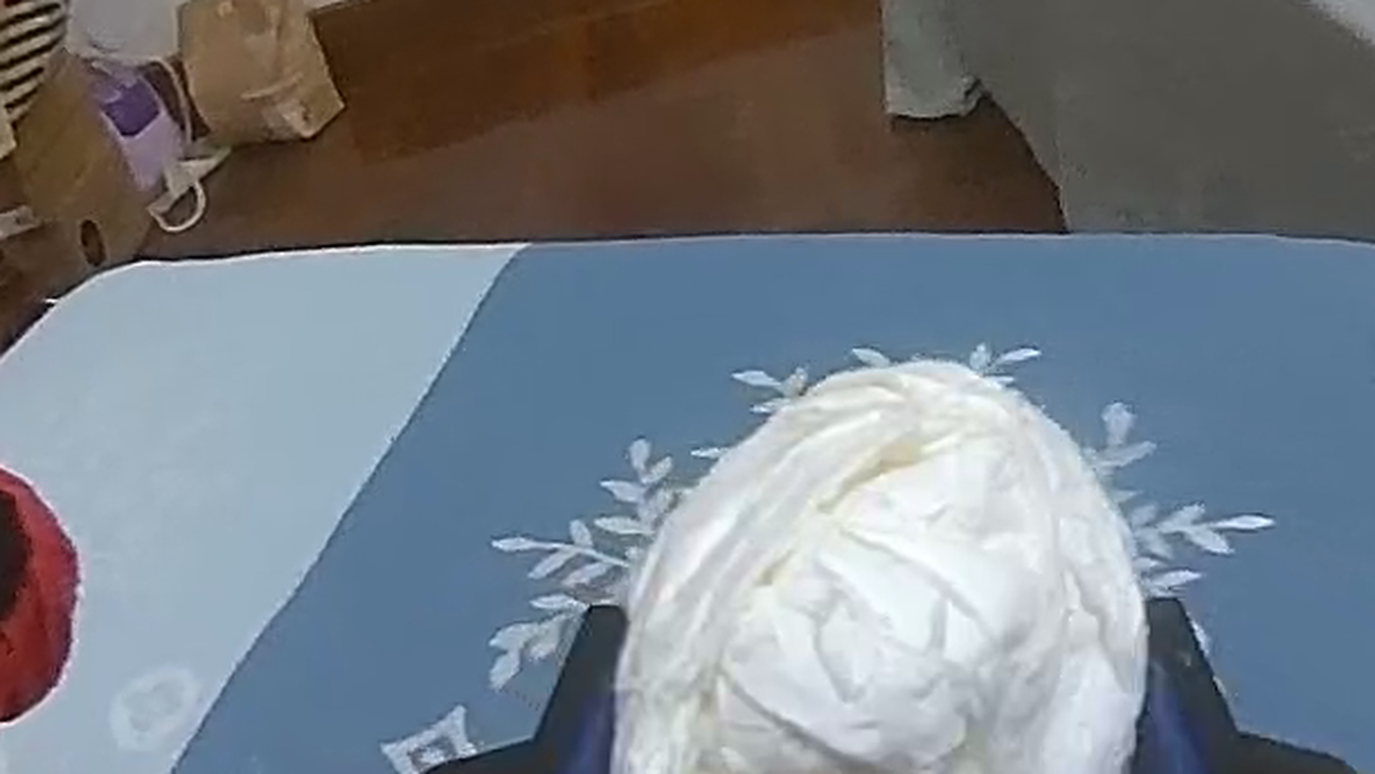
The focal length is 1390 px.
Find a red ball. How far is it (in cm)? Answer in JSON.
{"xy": [12, 655], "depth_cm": 14.9}
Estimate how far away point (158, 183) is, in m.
1.949
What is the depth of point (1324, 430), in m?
0.375
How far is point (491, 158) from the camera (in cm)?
192.0
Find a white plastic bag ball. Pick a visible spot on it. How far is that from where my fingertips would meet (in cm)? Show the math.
Where the fingertips would meet: at (898, 664), depth ≈ 12.9 cm
White plastic bag ball: at (885, 730), depth ≈ 9.7 cm
Ahead = object depth - fingertip depth = 9.7 - 12.9 = -3.2 cm
Right of the fingertips ≈ -0.1 cm
Down from the fingertips ≈ -0.4 cm
Total distance = √(ahead² + right² + down²) = √((-3.2)² + (-0.1)² + (-0.4)²) = 3.2 cm
